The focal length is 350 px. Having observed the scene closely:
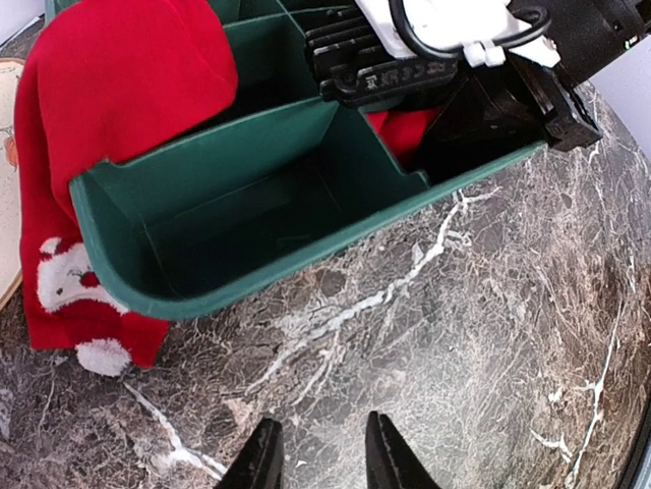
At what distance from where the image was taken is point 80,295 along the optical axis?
0.452 ft

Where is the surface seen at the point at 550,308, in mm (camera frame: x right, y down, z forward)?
(184, 49, 230)

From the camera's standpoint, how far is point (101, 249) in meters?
0.085

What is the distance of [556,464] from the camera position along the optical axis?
19.6cm

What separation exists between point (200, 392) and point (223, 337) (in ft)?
0.103

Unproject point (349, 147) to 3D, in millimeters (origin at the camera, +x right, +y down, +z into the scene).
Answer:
(15, -47, 162)

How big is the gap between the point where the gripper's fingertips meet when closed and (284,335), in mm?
91

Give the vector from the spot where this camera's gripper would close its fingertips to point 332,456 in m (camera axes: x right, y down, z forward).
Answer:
(0.006, 0.063, 0.076)

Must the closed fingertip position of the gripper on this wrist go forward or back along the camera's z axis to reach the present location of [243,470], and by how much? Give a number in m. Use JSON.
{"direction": "back", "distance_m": 0.030}

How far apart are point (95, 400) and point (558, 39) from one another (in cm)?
26.8

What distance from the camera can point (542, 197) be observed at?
0.852ft

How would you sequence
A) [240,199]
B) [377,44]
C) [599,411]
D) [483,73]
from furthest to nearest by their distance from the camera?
1. [599,411]
2. [240,199]
3. [483,73]
4. [377,44]

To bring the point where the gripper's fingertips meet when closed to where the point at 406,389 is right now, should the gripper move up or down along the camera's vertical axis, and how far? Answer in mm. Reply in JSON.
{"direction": "down", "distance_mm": 31}

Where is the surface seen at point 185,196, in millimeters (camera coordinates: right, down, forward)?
(-65, -24, 163)

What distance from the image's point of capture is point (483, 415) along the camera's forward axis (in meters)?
0.193

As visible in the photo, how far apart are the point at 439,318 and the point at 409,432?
72mm

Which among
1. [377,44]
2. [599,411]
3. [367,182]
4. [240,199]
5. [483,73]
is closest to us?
[377,44]

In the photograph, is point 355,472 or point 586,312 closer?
point 355,472

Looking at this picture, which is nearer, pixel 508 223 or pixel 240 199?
pixel 240 199

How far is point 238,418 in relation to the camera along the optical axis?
0.162 m

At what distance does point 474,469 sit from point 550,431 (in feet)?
0.263

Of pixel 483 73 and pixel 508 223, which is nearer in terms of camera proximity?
pixel 483 73

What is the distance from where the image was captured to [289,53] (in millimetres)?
164

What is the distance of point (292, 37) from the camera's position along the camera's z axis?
0.156m

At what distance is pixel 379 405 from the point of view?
180 millimetres

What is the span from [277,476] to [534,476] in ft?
0.775

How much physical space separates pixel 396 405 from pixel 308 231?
0.111m
